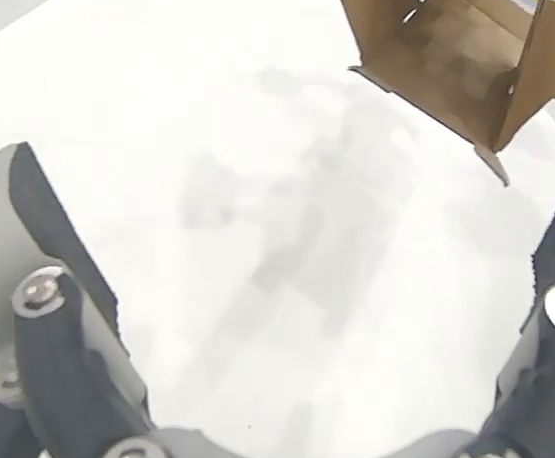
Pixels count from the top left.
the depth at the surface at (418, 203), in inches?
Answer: About 17.7 inches
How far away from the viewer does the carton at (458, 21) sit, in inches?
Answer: About 10.5 inches
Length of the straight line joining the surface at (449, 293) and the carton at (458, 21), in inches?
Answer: About 9.0 inches
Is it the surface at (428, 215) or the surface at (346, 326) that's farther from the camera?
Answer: The surface at (428, 215)
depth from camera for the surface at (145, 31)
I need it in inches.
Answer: About 17.6 inches
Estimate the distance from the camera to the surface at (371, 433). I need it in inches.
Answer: About 12.5 inches
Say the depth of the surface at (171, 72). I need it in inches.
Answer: About 16.9 inches
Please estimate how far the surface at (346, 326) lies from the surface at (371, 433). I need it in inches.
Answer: About 2.8 inches
